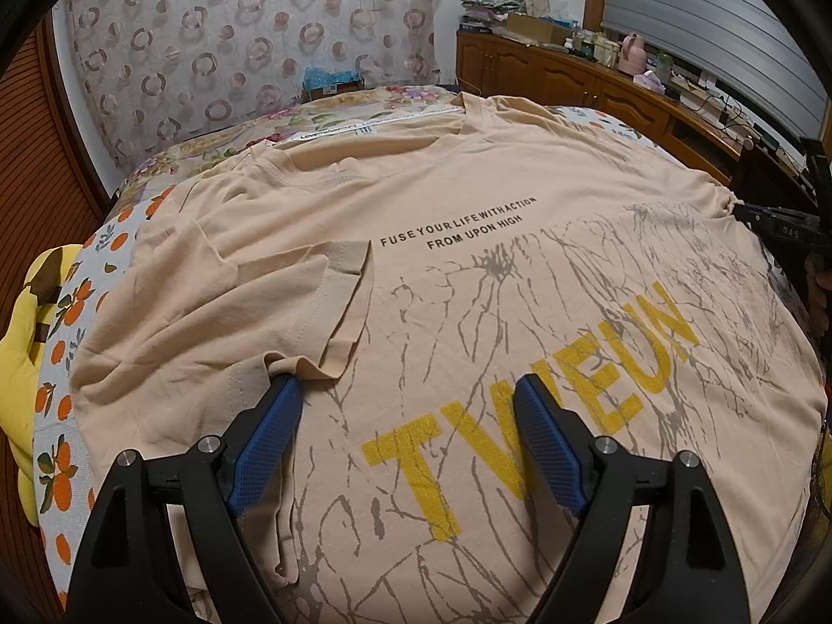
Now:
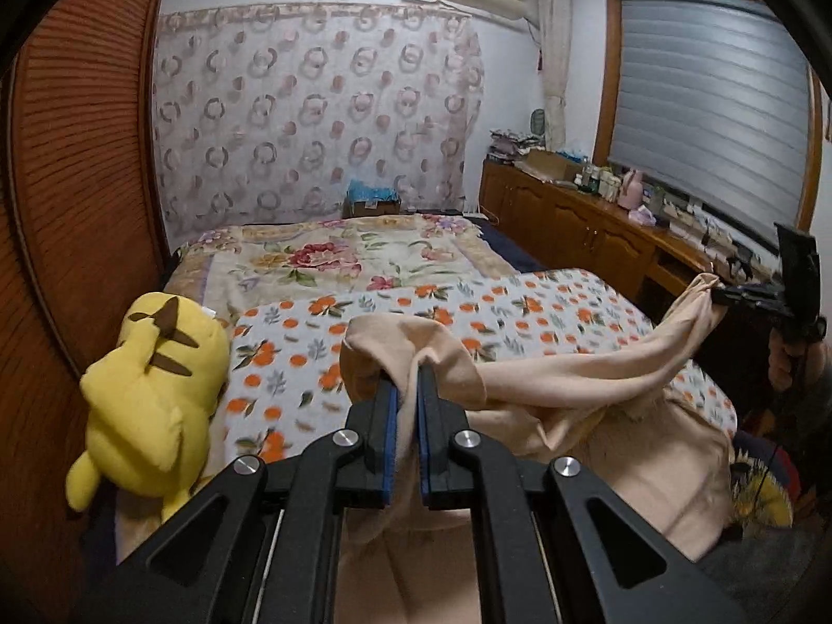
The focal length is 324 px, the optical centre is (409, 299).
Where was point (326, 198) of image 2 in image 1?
[281, 93]
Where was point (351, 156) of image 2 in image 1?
[302, 45]
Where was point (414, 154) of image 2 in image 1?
[374, 31]
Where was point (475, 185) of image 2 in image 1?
[450, 57]
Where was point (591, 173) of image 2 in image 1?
[583, 38]
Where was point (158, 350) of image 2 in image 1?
[43, 321]
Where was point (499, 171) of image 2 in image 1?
[475, 40]
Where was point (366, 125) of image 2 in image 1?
[314, 11]
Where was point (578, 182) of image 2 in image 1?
[569, 46]
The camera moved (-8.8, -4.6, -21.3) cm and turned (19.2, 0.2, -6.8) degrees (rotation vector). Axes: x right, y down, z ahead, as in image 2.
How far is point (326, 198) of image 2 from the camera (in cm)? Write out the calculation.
Match in image 1: (281, 93)
Lens distortion: too large to triangulate
Depth by eye ≈ 202.7 cm
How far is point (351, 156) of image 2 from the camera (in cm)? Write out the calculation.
Match in image 1: (302, 45)
Lens distortion: too large to triangulate
Depth by eye ≈ 194.5 cm
